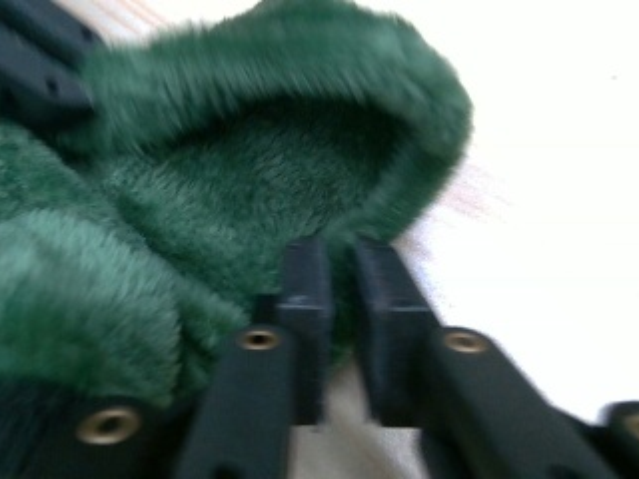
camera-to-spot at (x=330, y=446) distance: 10.1 cm
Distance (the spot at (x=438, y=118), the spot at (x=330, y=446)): 7.6 cm
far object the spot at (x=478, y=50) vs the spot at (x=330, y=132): The spot at (x=478, y=50)
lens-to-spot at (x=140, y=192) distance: 10.5 cm
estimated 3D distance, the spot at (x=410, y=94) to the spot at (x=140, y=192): 6.7 cm
